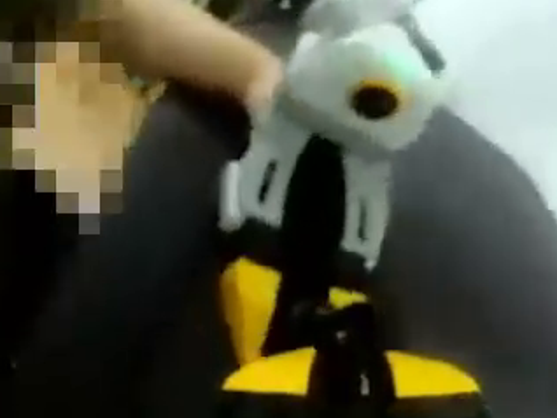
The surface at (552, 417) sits 20.5 cm from the camera.
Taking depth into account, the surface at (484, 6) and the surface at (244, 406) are 149.7 cm apart.
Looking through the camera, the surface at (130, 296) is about 15.7 cm away.
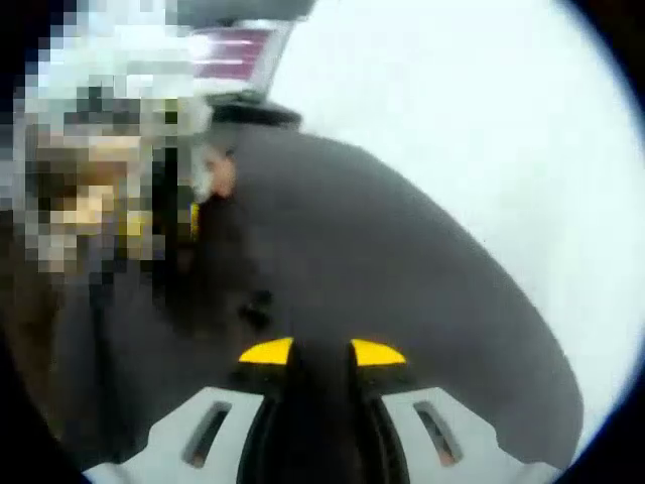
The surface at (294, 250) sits 20.3 cm from the camera.
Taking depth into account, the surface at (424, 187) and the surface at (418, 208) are 18.3 cm apart.
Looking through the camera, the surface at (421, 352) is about 14.8 cm away.
